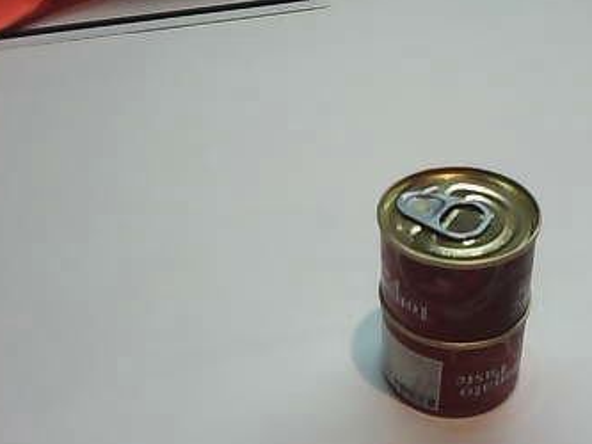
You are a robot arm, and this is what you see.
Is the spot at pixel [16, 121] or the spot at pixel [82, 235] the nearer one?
spot at pixel [82, 235]
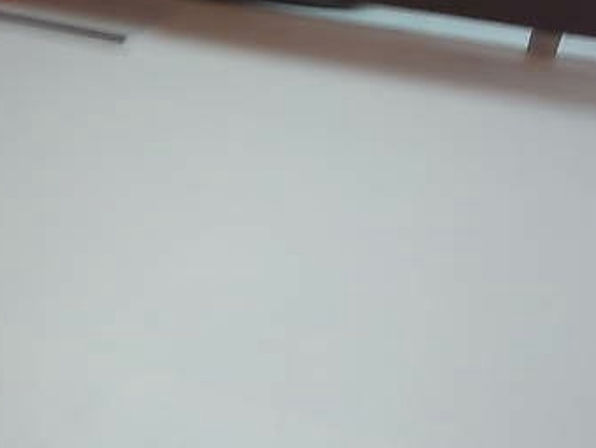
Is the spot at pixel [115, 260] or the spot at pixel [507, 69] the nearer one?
spot at pixel [115, 260]
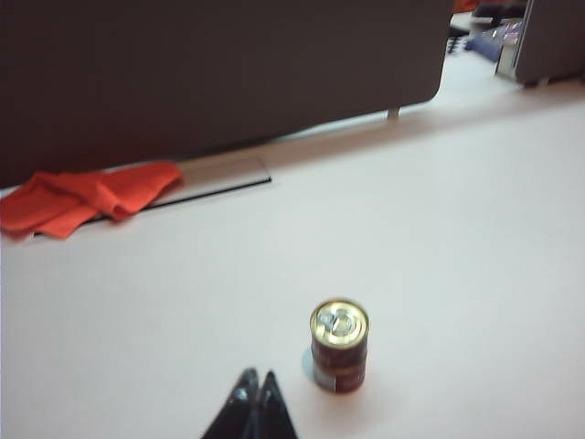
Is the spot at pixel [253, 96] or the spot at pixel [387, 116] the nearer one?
spot at pixel [253, 96]
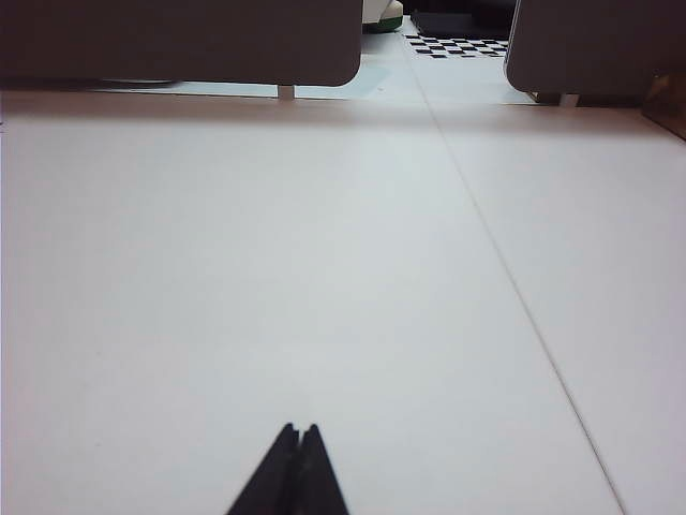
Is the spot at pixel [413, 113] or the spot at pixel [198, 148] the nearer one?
spot at pixel [198, 148]
